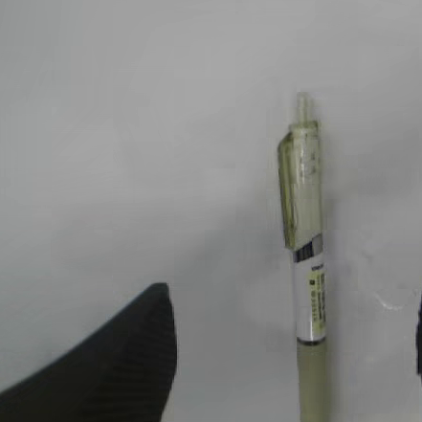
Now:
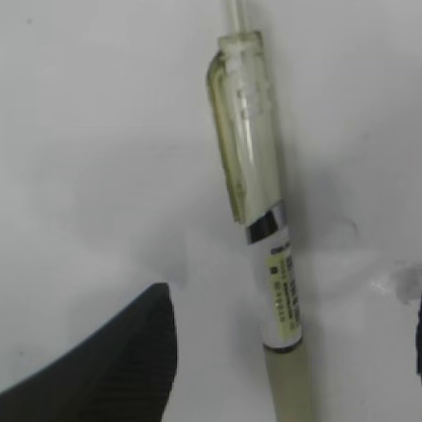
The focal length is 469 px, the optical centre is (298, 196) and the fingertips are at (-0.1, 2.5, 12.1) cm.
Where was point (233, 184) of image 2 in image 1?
[288, 219]
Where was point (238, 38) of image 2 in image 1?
[303, 126]
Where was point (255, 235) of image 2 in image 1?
[301, 257]
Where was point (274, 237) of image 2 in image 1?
[314, 258]
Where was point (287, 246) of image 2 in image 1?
[322, 266]
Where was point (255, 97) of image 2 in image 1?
[310, 163]
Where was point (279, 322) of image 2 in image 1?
[312, 322]
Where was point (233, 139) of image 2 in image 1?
[290, 189]
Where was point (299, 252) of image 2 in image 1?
[330, 274]
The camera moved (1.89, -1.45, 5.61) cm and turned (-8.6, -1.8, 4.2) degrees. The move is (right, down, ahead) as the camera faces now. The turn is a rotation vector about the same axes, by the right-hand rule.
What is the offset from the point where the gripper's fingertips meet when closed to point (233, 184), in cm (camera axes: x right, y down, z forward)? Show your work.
In image 1: (288, 219)
Lens distortion: small
Without the rotation = (288, 219) rotated by (8.6, 1.8, -4.2) degrees = (302, 149)
Shift in x = 302 − 233 = 69 px
Pixels from centre = 302 − 298 = 4 px
Depth = (focal length × move right − pixels from centre × move ahead) / shift = (469 × 1.89 − 4 × 5.61) / 69 = (886.41 − 22.44) / 69 = 863.97 / 69 = 12.5 cm
Right of the camera = (x − centre x) × depth / focal length = (233 − 298) × 12.5 / 469 = -1.7 cm
Down from the camera = (y − centre y) × depth / focal length = (184 − 196) × 12.5 / 469 = -0.3 cm
Offset = (right, down, depth) − fingertips = (-1.7, -0.3, 12.5) − (-0.1, 2.5, 12.1) = (-1.6, -2.8, 0.4) cm
Would the fingertips close on that exact spot? no
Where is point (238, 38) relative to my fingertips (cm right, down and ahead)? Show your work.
In image 1: (303, 126)
Lens distortion: small
Without the rotation = (303, 126) rotated by (8.6, 1.8, -4.2) degrees = (310, 51)
Shift in x = 310 − 238 = 72 px
Pixels from centre = 310 − 298 = 12 px
Depth = (focal length × move right − pixels from centre × move ahead) / shift = (469 × 1.89 − 12 × 5.61) / 72 = (886.41 − 67.32) / 72 = 819.09 / 72 = 11.4 cm
Right of the camera = (x − centre x) × depth / focal length = (238 − 298) × 11.4 / 469 = -1.5 cm
Down from the camera = (y − centre y) × depth / focal length = (38 − 196) × 11.4 / 469 = -3.8 cm
Offset = (right, down, depth) − fingertips = (-1.5, -3.8, 11.4) − (-0.1, 2.5, 12.1) = (-1.4, -6.3, -0.7) cm
Would the fingertips close on that exact spot? no
